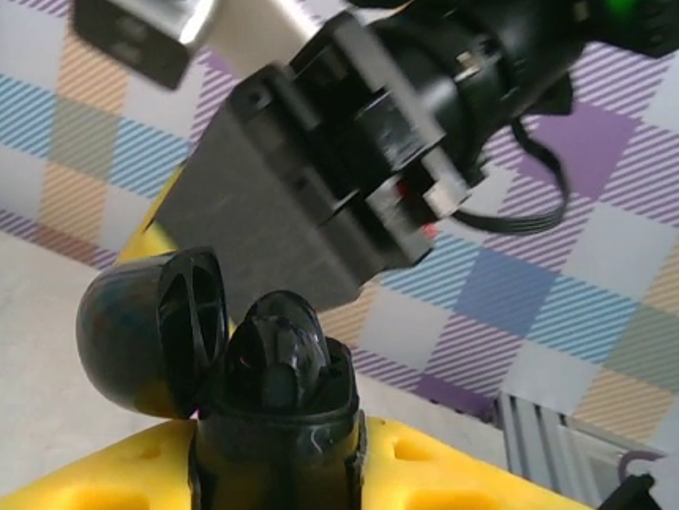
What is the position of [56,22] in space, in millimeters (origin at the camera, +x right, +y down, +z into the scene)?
(-328, -269, 675)

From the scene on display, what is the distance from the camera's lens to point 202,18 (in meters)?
0.18

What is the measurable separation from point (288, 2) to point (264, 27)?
0.01 meters

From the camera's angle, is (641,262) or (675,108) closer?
(675,108)

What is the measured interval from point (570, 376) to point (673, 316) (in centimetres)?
12.6

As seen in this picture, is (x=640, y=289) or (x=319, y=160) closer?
(x=319, y=160)

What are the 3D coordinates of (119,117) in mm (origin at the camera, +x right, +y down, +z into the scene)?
(-262, -163, 708)

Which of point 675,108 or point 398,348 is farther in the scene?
point 398,348

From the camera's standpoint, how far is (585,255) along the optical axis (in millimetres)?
692

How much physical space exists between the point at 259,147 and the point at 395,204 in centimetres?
4.0

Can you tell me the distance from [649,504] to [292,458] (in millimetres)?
422

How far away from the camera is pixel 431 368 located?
768 mm

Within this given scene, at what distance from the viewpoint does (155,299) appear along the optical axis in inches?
2.77

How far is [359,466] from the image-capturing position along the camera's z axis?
0.07 meters

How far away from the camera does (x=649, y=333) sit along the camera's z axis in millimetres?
715

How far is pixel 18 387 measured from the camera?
0.50 metres

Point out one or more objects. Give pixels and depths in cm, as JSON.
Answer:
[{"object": "charging case", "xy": [275, 463], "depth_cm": 6.8}, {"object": "lid", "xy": [155, 327], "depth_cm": 7.0}]

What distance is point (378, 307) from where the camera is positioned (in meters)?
0.75
